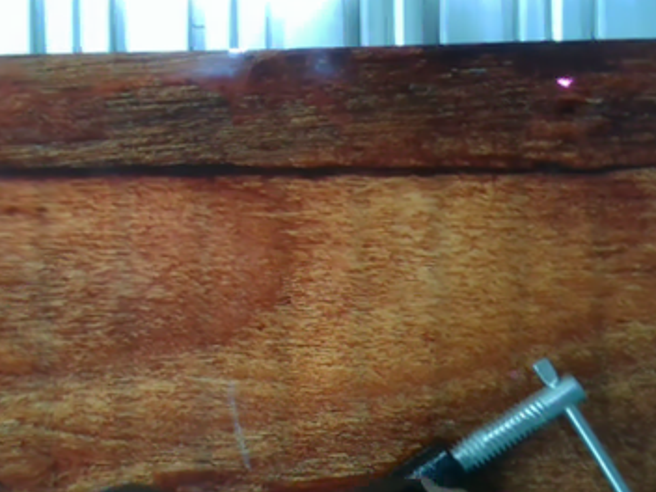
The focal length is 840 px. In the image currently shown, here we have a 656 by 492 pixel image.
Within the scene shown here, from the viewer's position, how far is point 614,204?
434 millimetres

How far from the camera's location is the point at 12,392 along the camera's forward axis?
1.359ft

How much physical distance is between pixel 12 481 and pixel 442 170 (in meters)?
0.267

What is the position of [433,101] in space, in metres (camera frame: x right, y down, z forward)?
(0.053, -0.073, 0.430)

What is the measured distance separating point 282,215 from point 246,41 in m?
0.090

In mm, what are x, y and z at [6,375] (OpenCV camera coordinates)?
(-161, 65, 414)

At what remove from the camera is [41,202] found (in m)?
0.417

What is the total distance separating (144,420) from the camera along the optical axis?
0.419 meters

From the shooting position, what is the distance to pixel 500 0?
434 millimetres

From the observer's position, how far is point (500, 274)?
0.430m

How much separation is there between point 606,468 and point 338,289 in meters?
0.159

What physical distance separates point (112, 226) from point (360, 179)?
0.128m

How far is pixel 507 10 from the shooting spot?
434 mm

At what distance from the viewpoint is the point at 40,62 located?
16.48 inches

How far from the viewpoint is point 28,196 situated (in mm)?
417

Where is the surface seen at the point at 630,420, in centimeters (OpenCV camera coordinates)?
(15.1, 8.7, 43.1)

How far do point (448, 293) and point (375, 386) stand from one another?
2.34 inches

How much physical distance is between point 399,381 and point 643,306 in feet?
0.419
